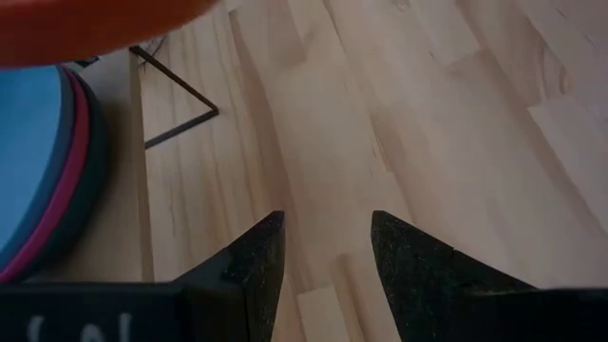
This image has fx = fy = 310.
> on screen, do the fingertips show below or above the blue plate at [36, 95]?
below
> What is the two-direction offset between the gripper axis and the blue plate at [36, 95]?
left by 20.3 cm, up by 3.4 cm
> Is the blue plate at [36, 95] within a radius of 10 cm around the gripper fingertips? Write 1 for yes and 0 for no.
0
